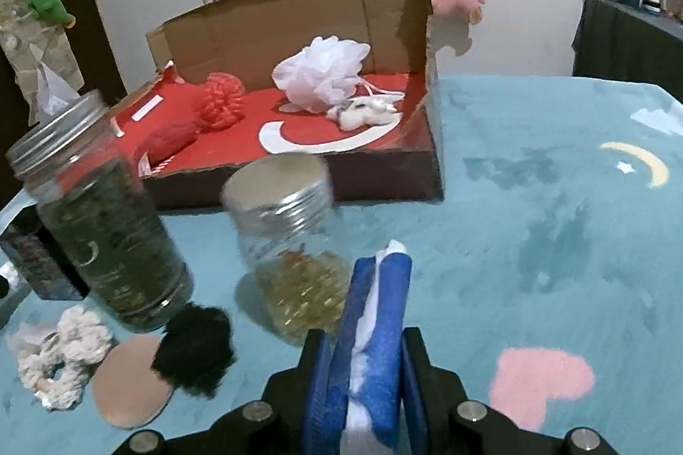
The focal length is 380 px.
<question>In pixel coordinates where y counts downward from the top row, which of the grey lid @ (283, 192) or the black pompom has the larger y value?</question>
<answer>the black pompom</answer>
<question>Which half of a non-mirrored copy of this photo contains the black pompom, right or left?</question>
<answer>left</answer>
